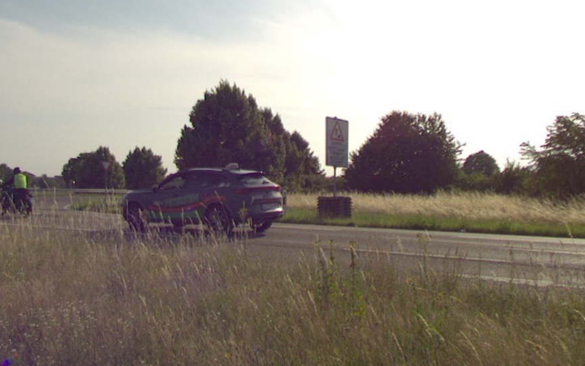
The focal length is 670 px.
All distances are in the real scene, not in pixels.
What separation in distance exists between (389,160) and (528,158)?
2343cm

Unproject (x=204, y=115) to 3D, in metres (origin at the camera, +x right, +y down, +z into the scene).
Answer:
(-5.42, -4.02, 40.73)

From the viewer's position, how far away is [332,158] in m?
22.8

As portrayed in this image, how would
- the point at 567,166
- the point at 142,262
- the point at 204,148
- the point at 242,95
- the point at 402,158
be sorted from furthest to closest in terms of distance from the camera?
1. the point at 402,158
2. the point at 242,95
3. the point at 204,148
4. the point at 567,166
5. the point at 142,262

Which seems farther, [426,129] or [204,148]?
[426,129]

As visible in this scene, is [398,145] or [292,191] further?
[398,145]

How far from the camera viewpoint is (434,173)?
62.8 metres

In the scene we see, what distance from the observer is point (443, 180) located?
62056 mm

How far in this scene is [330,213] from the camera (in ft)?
73.3

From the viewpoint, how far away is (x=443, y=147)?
6286 centimetres

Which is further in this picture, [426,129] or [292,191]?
[426,129]

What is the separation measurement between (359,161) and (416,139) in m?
5.53

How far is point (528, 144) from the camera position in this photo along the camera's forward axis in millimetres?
38782

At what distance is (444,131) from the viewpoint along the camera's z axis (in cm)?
6338

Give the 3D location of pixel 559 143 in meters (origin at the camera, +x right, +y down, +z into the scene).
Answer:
(14.03, -2.07, 37.47)

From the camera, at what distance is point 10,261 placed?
7966 millimetres

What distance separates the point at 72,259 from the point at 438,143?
5683cm

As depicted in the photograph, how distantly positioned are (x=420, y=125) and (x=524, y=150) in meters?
25.2

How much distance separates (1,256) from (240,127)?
33547 millimetres

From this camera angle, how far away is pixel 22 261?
26.5 feet

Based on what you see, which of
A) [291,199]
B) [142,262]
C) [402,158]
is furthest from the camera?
[402,158]

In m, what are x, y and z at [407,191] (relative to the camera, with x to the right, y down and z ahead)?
(9.97, 0.65, 60.85)

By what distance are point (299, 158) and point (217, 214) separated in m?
43.3
